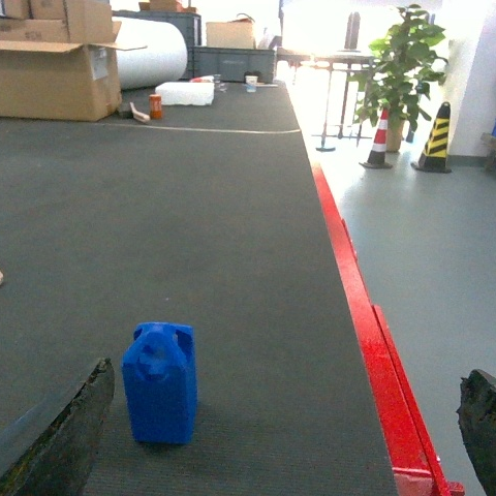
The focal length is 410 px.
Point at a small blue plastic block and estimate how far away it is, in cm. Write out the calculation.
Pixel: (158, 366)
Opposite edges: (124, 383), (195, 383)
Size in the image = 195 - 124 = 71 px
Actual size ≈ 5.2 cm
Distance from the camera = focal length × actual size / size in the image = 410 × 5.2 / 71 = 30.0 cm
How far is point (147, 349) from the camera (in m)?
0.289
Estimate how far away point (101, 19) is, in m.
1.425
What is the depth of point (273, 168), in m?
1.022
